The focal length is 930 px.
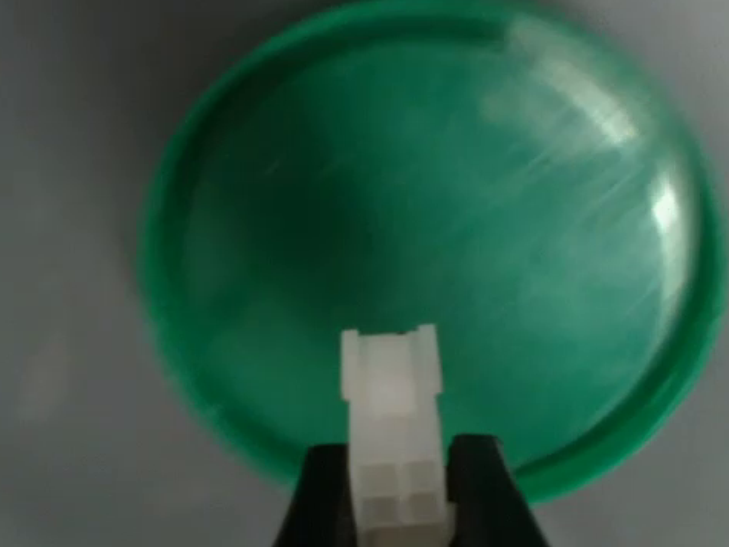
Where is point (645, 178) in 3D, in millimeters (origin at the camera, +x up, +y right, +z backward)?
(13, 38, -127)

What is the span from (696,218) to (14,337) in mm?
107

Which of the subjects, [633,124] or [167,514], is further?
[167,514]

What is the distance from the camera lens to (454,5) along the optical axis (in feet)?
0.38

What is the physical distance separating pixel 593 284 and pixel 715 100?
0.099 ft

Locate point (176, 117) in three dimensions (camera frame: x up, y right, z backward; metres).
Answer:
(0.022, -0.026, -0.131)

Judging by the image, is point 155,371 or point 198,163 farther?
point 155,371

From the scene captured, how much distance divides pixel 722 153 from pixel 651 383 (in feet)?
0.12

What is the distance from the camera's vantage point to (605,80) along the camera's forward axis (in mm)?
121

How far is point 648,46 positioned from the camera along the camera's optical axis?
0.12m

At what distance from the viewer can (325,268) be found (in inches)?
5.44

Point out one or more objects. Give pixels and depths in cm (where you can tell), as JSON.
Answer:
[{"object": "green lid", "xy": [434, 227], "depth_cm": 13.3}, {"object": "white terminal", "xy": [394, 472]}]

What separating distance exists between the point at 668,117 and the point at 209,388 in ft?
0.27

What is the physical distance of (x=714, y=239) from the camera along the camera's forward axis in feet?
0.42

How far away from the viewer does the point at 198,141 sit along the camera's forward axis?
0.13 meters

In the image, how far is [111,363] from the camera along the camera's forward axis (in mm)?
154

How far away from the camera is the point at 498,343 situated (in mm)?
142
